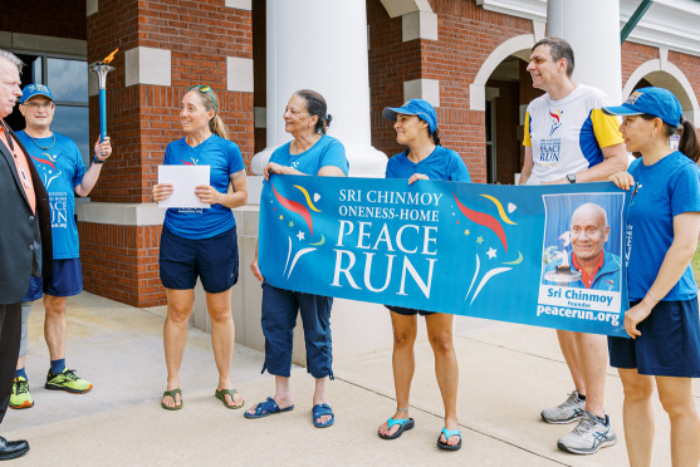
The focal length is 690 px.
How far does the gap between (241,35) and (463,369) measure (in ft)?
15.6

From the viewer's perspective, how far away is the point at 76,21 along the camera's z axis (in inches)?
385

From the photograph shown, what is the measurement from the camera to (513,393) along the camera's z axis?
4.50 metres

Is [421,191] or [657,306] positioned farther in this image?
[421,191]

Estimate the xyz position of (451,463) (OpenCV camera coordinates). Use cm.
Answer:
(48, 110, 337)

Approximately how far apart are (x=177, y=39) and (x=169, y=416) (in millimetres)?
4693

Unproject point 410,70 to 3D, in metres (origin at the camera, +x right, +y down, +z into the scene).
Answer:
(0.89, -2.43, 10.36)

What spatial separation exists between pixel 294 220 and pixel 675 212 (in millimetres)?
2083

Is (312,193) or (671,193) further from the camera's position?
(312,193)

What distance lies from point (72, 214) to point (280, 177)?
4.43ft

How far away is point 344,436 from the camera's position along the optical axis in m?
3.70

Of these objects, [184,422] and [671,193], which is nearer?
[671,193]

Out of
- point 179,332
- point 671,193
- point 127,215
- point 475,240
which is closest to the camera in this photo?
point 671,193

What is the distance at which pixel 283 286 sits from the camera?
4001 mm

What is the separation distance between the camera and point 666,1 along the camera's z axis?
1426 cm

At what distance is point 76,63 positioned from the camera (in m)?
9.92

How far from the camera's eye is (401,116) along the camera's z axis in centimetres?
347

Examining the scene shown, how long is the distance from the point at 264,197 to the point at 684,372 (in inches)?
95.9

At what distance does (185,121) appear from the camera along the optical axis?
12.7ft

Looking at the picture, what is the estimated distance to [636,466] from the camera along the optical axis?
2.89m

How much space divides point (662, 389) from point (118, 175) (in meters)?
6.21

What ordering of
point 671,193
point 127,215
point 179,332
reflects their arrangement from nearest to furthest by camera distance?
point 671,193 < point 179,332 < point 127,215

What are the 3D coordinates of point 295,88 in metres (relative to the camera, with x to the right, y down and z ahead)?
(-0.42, -1.13, 5.30)
